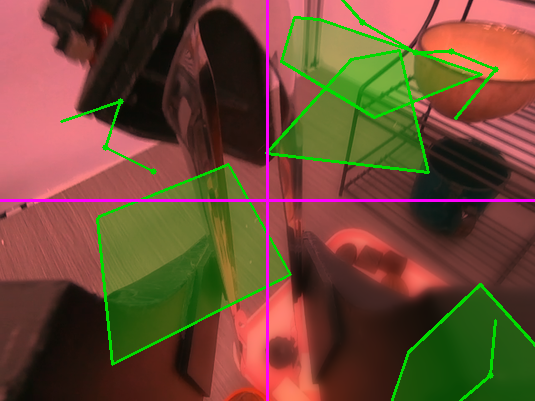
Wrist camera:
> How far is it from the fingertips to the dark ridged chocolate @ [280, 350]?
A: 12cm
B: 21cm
B
